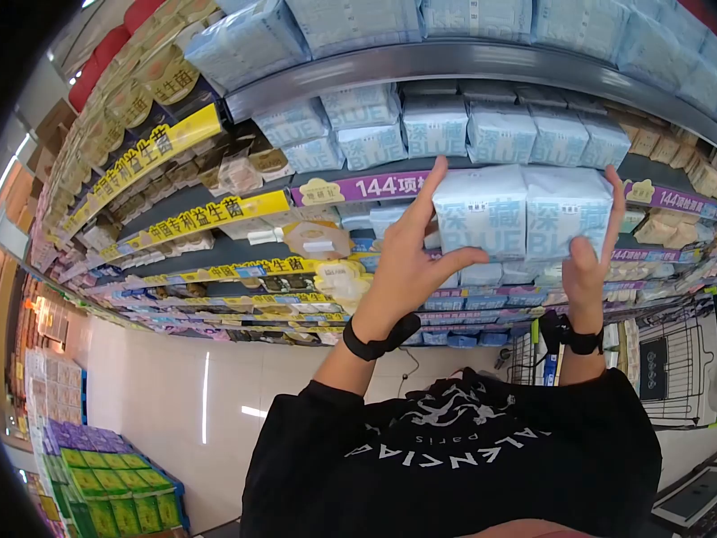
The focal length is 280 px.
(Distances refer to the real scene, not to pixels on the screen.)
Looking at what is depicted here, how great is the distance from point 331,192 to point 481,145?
0.781ft

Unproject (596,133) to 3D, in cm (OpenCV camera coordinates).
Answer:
(33.9, -21.3, 25.3)

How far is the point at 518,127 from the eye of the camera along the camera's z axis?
282 millimetres

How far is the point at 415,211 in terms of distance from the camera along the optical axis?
25.0 cm

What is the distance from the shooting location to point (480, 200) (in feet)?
0.691

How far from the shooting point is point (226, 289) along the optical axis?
1095mm

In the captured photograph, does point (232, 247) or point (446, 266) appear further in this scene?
point (232, 247)

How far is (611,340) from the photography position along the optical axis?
2.465ft

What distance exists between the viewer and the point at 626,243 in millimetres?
471

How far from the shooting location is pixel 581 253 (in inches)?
7.41

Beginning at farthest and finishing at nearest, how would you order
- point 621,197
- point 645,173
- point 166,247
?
point 166,247 > point 645,173 > point 621,197

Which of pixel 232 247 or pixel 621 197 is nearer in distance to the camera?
pixel 621 197

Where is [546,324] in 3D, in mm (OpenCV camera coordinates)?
(257, 74, 309)

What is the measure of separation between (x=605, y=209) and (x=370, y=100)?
280 mm

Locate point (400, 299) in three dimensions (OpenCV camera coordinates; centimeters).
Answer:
(4.4, 3.2, 28.4)

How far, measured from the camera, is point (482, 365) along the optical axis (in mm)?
1508

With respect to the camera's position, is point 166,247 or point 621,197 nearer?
point 621,197

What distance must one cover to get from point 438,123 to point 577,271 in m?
0.254

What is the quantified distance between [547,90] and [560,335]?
1.336 feet

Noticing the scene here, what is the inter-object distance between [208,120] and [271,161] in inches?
5.94

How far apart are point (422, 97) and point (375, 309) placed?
0.326 metres

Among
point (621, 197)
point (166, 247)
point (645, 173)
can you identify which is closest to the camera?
point (621, 197)

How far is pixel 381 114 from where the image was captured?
30.9cm
